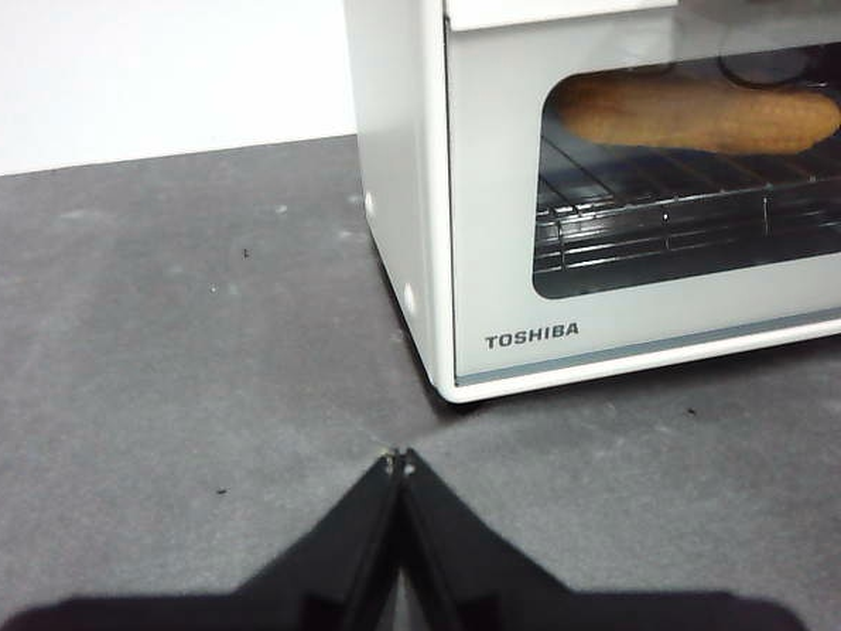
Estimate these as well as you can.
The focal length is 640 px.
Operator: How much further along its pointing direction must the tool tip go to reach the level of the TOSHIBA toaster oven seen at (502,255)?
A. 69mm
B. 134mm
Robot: B
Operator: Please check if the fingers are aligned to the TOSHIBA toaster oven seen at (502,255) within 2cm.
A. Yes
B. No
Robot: B
